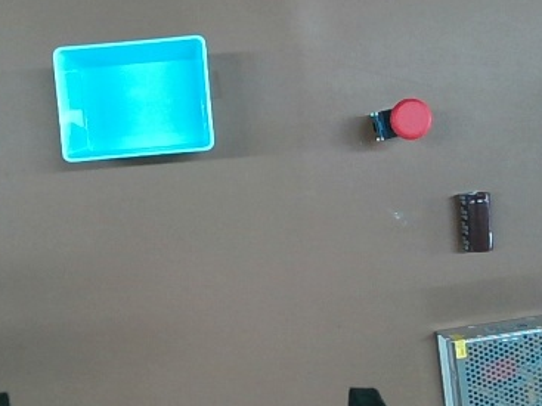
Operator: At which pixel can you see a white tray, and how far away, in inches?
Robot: not in the image
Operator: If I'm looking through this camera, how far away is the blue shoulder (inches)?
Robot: blue shoulder not found
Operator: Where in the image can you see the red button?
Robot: x=409, y=120
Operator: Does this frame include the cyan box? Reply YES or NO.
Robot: YES
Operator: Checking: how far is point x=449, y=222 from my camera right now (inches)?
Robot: 25.0 inches
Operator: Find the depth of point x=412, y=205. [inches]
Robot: 24.8 inches
